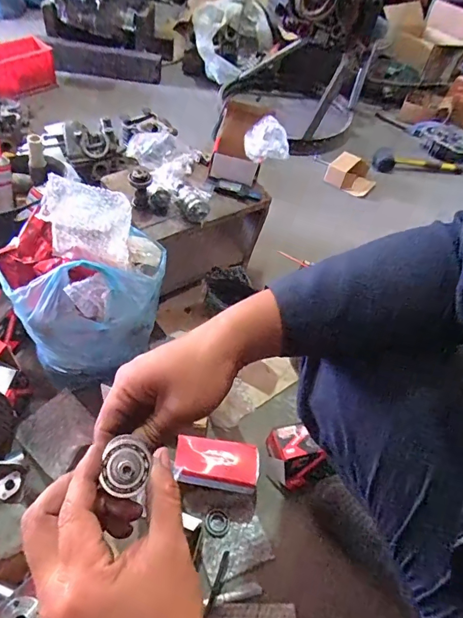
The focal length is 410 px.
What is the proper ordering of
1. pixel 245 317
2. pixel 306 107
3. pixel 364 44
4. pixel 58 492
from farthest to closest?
pixel 306 107 > pixel 364 44 > pixel 245 317 > pixel 58 492

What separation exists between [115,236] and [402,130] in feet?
4.490

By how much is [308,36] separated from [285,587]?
1408 millimetres

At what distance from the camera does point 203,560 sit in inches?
23.03

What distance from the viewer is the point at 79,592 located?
0.650 ft

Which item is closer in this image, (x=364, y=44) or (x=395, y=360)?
(x=395, y=360)

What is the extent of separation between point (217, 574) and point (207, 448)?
17.3 cm

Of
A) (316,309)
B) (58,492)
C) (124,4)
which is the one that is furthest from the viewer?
(124,4)

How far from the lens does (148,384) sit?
0.304 meters

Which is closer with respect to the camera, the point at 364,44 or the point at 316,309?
the point at 316,309

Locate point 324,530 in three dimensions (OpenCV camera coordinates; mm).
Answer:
(137, 334, 625)

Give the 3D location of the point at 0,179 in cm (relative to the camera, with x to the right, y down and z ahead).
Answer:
(-44.1, -24.6, 73.4)

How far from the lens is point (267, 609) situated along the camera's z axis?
22.42 inches

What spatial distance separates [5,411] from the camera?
1.890ft

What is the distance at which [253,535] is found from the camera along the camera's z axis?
2.032 feet

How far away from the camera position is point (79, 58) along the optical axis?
1518 mm

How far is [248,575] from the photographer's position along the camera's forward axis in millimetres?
587

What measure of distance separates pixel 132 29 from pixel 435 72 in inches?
45.27

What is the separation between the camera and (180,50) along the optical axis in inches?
63.13

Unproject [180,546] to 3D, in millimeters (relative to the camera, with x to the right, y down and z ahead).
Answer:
(-32, 145, 244)

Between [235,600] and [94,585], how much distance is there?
0.455 metres

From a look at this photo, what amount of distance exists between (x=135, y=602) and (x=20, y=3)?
2.241m
